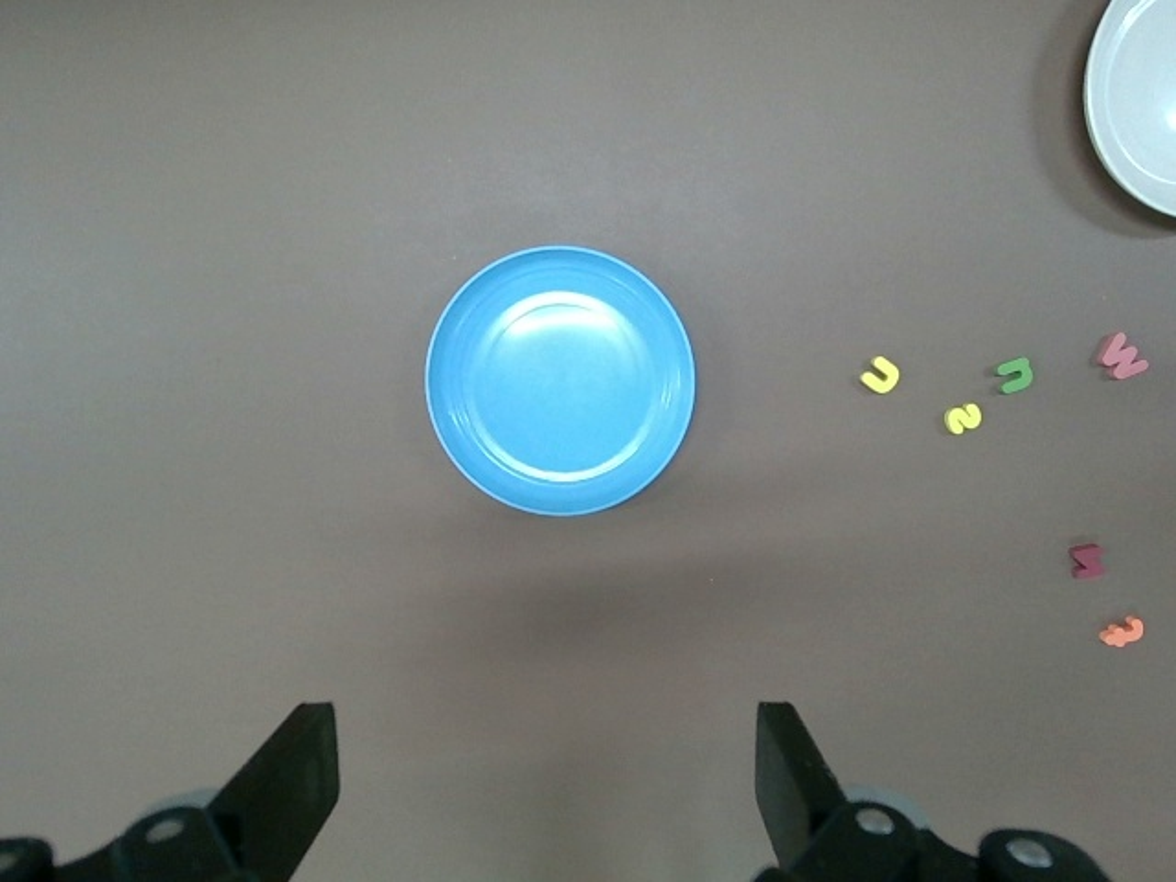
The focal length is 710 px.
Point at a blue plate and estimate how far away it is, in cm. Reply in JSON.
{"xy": [561, 362], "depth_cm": 53.6}
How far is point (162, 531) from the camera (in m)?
0.566
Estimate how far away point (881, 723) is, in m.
0.582
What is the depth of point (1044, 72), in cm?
50.4
